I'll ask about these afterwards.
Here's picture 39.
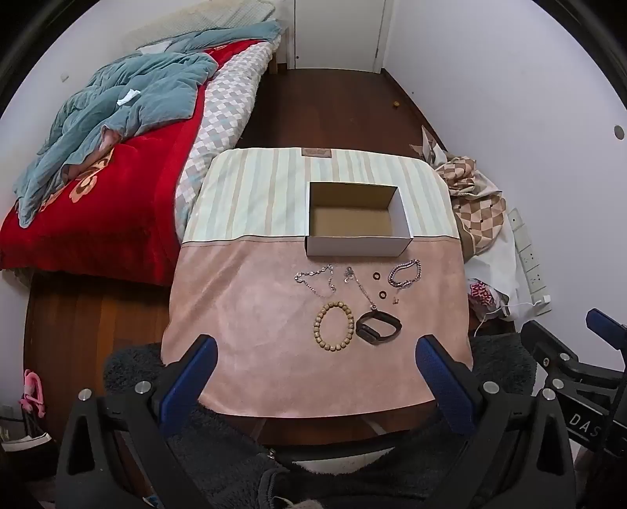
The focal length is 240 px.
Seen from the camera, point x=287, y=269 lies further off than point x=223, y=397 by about 99 millimetres.
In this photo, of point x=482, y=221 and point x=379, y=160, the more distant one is point x=482, y=221.
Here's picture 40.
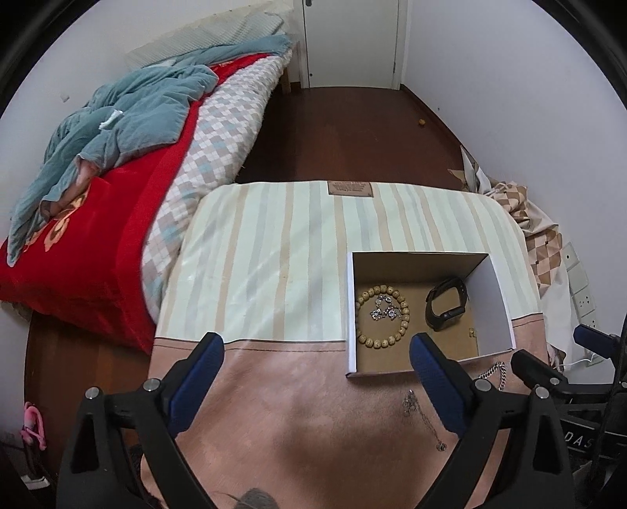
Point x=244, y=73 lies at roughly 806 millimetres from the camera.
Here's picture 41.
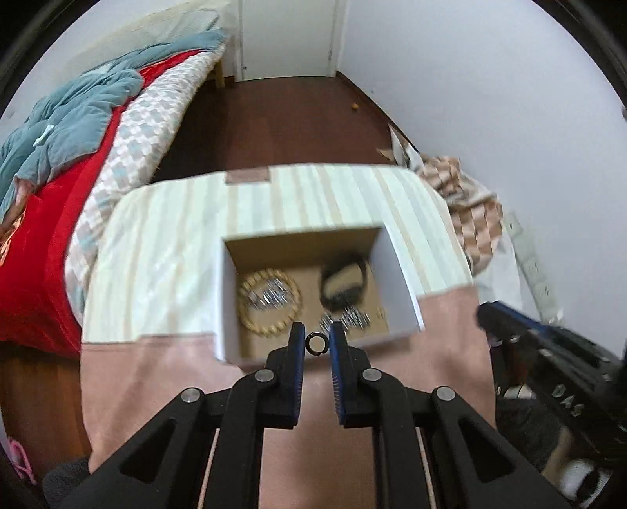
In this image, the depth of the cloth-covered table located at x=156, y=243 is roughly 295 millimetres.
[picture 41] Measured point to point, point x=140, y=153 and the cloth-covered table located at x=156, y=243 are 299 millimetres apart.
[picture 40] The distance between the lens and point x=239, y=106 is 594 millimetres.
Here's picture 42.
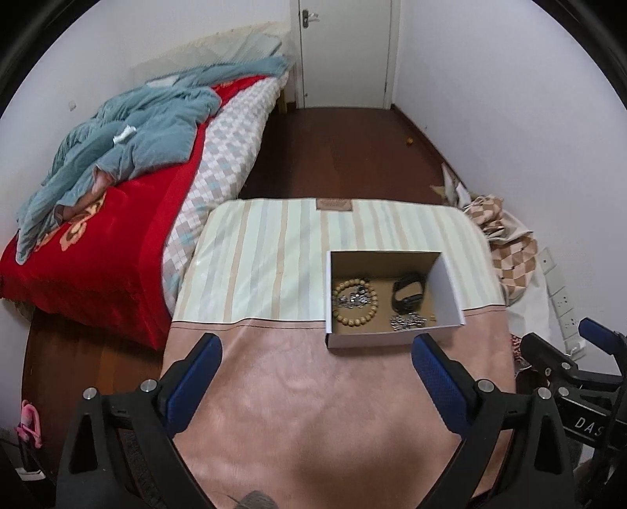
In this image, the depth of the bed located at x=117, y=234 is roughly 385 millimetres.
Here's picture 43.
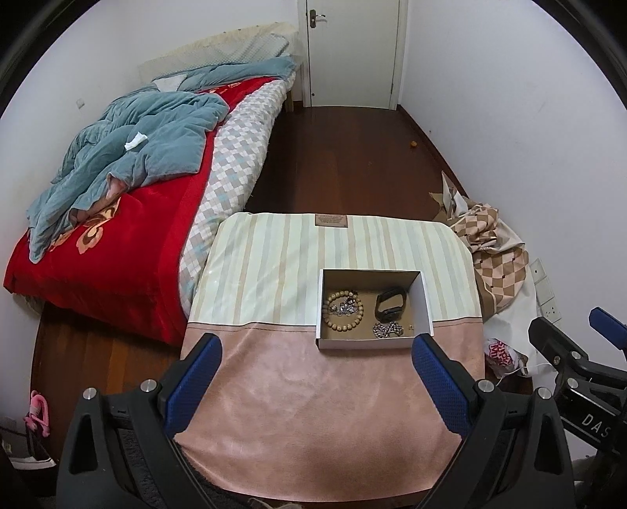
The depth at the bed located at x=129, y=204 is 548 millimetres.
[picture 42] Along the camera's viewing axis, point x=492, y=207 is 679 millimetres out.
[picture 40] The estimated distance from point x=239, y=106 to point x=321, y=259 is 602 millimetres.
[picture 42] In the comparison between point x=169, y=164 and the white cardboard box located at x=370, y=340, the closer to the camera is the white cardboard box located at x=370, y=340.
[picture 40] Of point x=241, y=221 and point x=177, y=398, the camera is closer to point x=177, y=398.
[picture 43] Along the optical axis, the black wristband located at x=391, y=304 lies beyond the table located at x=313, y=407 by 94 millimetres.
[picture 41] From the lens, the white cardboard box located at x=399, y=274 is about 234 millimetres away.
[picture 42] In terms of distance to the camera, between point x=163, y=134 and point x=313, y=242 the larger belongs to point x=163, y=134.
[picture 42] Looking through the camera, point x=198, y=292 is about 378 millimetres away.
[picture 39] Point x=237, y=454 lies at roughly 246 millimetres from the camera.
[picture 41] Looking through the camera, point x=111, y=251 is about 279 millimetres away.
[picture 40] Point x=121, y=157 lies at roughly 427 millimetres from the camera.
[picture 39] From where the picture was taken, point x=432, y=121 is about 1271 millimetres away.
